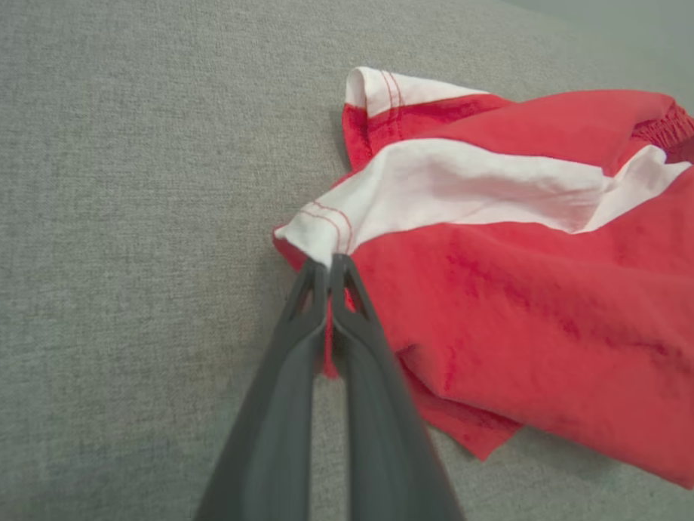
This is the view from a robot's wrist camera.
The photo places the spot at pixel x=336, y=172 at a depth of 17.4 cm.
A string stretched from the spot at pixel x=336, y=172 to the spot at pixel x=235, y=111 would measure 5.5 cm.
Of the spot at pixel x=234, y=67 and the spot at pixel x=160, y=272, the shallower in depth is the spot at pixel x=160, y=272.
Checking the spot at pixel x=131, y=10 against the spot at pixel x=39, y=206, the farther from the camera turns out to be the spot at pixel x=131, y=10.
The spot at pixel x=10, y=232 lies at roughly 11.2 cm from the camera.
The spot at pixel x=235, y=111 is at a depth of 16.5 cm.
